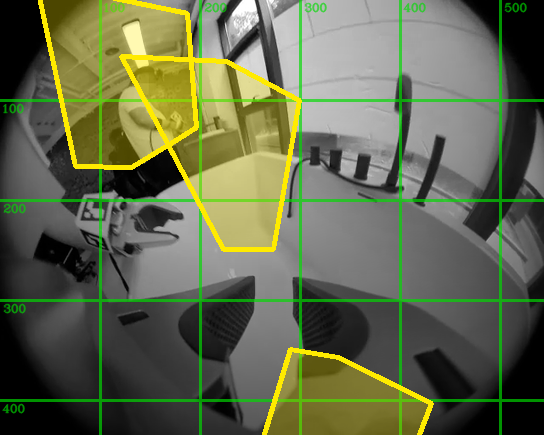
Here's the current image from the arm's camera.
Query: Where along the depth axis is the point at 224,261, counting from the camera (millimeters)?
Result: 704 millimeters
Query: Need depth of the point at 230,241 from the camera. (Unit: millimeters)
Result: 815 millimeters
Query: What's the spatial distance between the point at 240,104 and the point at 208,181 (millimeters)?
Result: 1532 millimeters
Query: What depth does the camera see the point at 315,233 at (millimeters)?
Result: 546 millimeters
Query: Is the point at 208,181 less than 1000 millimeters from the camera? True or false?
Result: true
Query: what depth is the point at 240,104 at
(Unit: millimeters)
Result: 1407 millimeters
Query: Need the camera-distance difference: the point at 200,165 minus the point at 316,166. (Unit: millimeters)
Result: 411 millimeters
